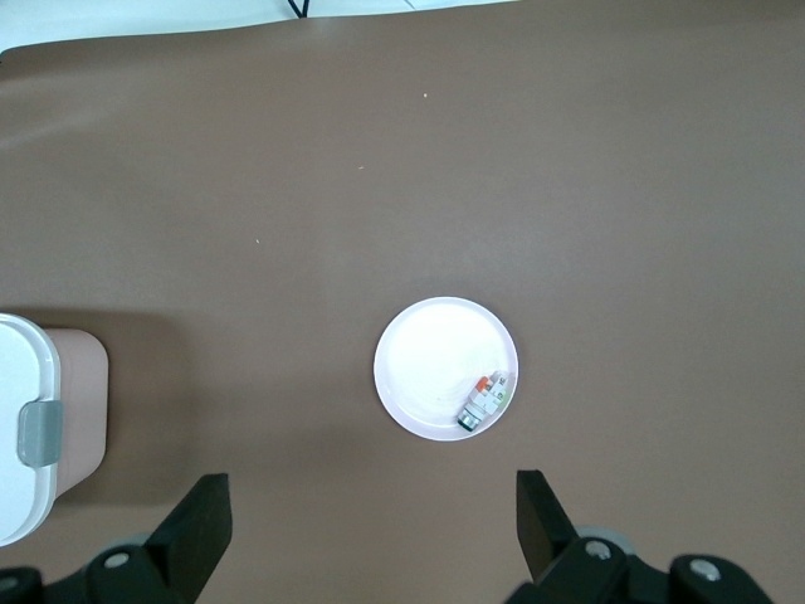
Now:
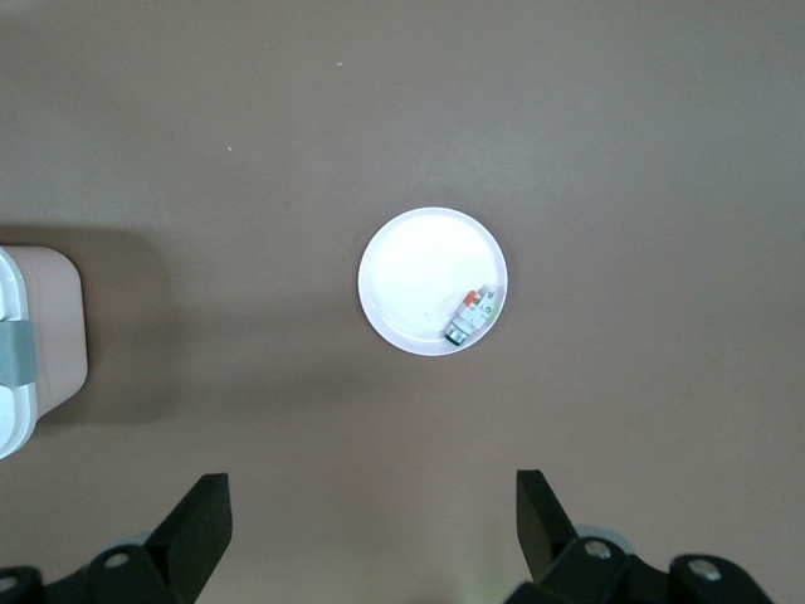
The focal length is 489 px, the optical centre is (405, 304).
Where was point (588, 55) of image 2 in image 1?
[586, 162]
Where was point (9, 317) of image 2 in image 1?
[42, 398]
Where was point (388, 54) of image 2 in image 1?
[405, 160]
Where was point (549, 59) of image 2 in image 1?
[551, 165]
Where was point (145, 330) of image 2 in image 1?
[165, 411]
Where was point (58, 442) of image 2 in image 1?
[66, 525]
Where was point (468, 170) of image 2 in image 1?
[479, 262]
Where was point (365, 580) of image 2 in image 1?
out of view
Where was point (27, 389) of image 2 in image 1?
[49, 469]
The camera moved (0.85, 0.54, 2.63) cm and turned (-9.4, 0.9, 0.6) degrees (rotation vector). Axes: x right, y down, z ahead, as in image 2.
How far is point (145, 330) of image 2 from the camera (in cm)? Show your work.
Same point in image 1: (165, 411)
Lens distortion: small
With the camera's turn undone = (165, 411) rotated by (9.4, -0.9, -0.6) degrees = (162, 332)
Parallax in x = 162 - 145 = 17 px
Pixels from centre = 162 - 405 = -243 px
Depth = (focal length * move right - pixels from centre * move ahead) / parallax = (489 * 0.85 - (-243) * 2.63) / 17 = (415.65 - (-639.09)) / 17 = 1054.74 / 17 = 62.0 cm
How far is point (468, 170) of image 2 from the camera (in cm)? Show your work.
Same point in image 1: (479, 262)
Lens distortion: small
With the camera's turn undone = (479, 262) rotated by (9.4, -0.9, -0.6) degrees = (472, 179)
Parallax in y = 179 - 170 = 9 px, too small to triangulate
Depth: about 60.0 cm
